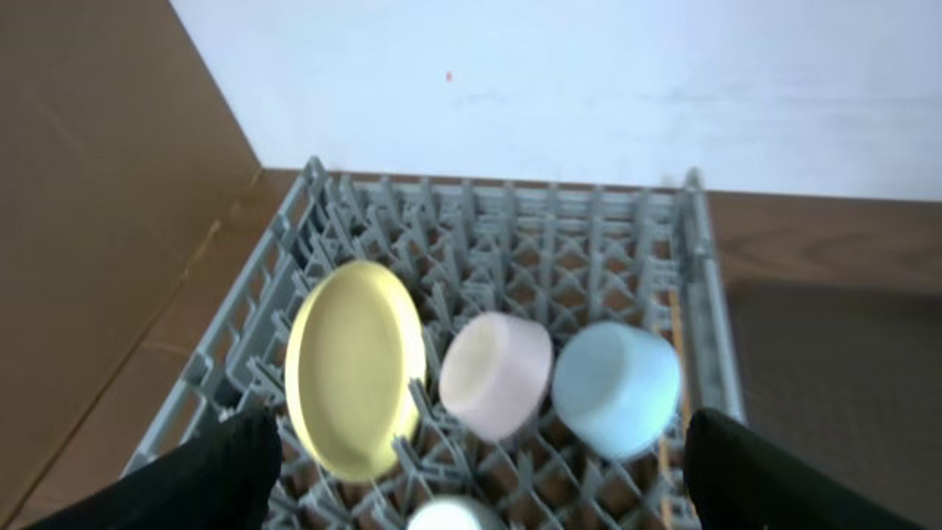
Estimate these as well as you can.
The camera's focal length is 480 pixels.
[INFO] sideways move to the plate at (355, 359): 4.2 inches to the left
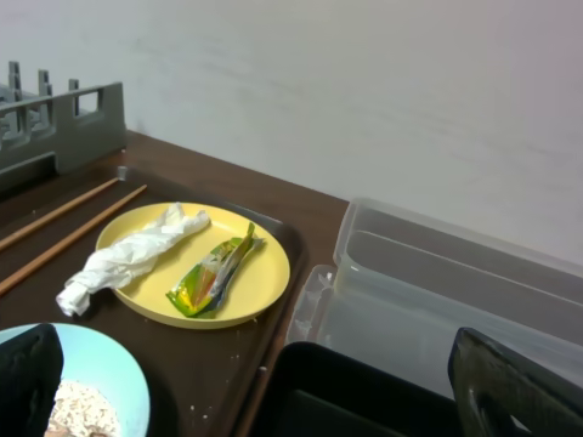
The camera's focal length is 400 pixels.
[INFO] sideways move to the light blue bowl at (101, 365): 3.7 inches to the left
